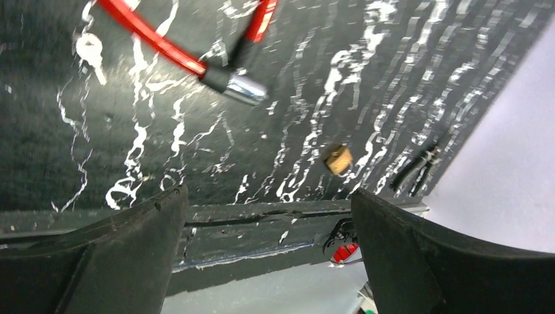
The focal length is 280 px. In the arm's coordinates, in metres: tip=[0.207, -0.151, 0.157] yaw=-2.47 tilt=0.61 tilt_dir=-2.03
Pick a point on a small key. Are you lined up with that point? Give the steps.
Small key: at (87, 44)
Going straight down, the gripper lands at: (181, 98)
Gap right in the picture ≈ -0.056 m
Gap up in the picture ≈ 0.053 m
Picture right, in the arm's axes = (cos(yaw), sin(yaw)) = (cos(-2.47), sin(-2.47)) = (-0.783, -0.622)
Picture up, in the arm's axes = (-sin(yaw), cos(yaw)) = (0.622, -0.783)
Move = gap right * picture right + gap up * picture up = -0.056 * (-0.783, -0.622) + 0.053 * (0.622, -0.783) = (0.077, -0.007) m
Target = tip + move = (0.207, -0.151) + (0.077, -0.007) = (0.284, -0.158) m
Length of the move = sqrt(0.077^2 + (-0.007)^2) = 0.077 m
Lined up (within 0.02 m)? 0.077 >= 0.02, so no
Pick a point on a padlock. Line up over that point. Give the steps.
Padlock: at (340, 159)
Going straight down, the gripper lands at: (181, 98)
Gap right in the picture ≈ 0.202 m
Gap up in the picture ≈ -0.138 m
Picture right, in the arm's axes = (cos(yaw), sin(yaw)) = (cos(-2.47), sin(-2.47)) = (-0.783, -0.622)
Picture up, in the arm's axes = (-sin(yaw), cos(yaw)) = (0.622, -0.783)
Move = gap right * picture right + gap up * picture up = 0.202 * (-0.783, -0.622) + (-0.138) * (0.622, -0.783) = (-0.244, -0.018) m
Target = tip + move = (0.207, -0.151) + (-0.244, -0.018) = (-0.037, -0.169) m
Length of the move = sqrt((-0.244)^2 + (-0.018)^2) = 0.245 m
Already lined up (within 0.02 m)? 0.245 >= 0.02, so no
